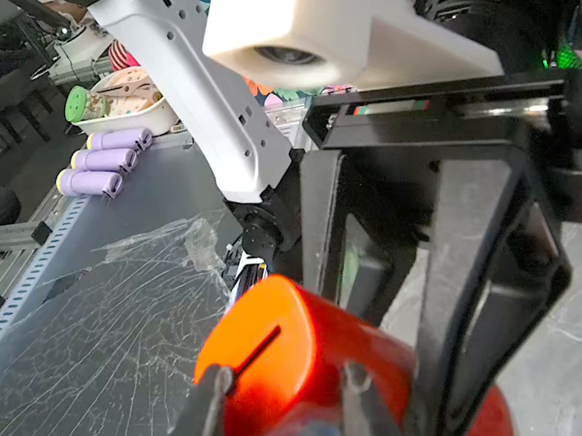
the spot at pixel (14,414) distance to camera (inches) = 21
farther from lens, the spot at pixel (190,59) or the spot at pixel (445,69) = spot at pixel (190,59)
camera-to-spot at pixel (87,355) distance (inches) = 22
